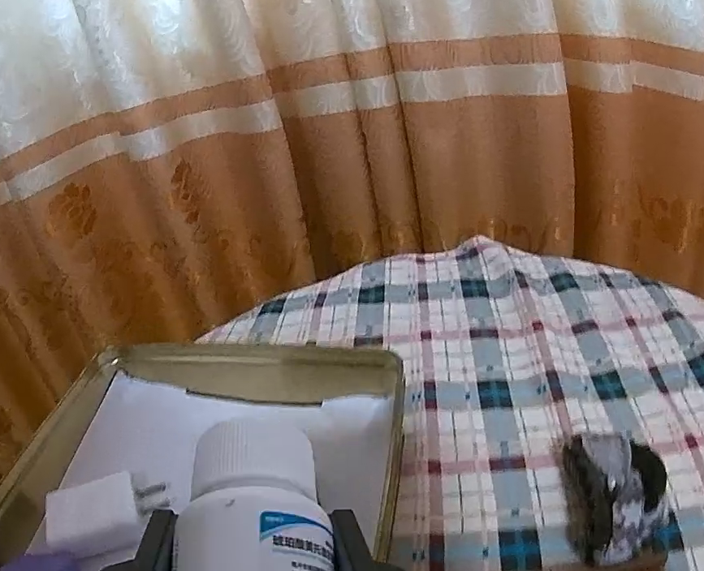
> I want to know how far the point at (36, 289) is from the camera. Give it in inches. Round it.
26
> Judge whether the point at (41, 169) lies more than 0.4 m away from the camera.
Yes
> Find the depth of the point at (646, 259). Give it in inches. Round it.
26
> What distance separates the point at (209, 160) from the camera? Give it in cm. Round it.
59
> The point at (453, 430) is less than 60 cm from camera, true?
Yes
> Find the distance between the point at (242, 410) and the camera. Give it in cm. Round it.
29
